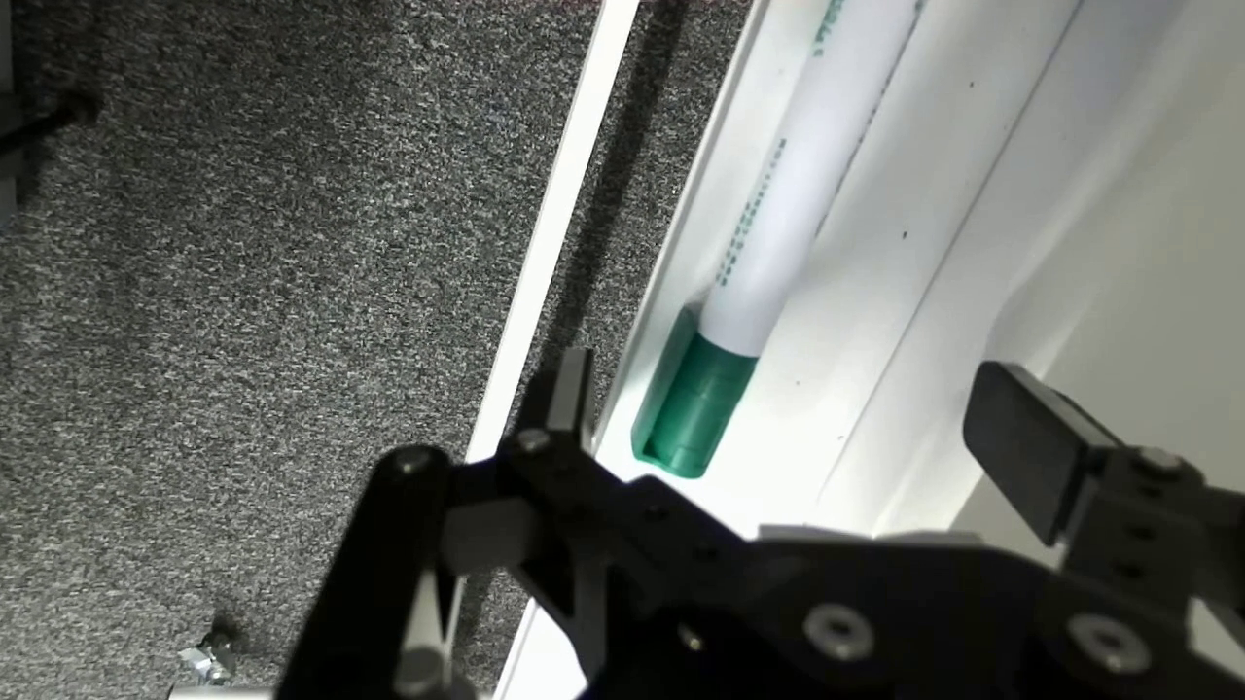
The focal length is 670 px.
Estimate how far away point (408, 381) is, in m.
0.86
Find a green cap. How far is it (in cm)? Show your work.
Location: (697, 387)
Edge pixels: (651, 384), (729, 419)
Apparent size = sqrt((729 - 651)^2 + (419 - 384)^2) = 85 px
True size ≈ 2.0 cm
Depth = focal length * true size / apparent size = 670 * 2.0 / 85 = 15.8 cm
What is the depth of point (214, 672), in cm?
91.1
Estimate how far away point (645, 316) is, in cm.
15.8
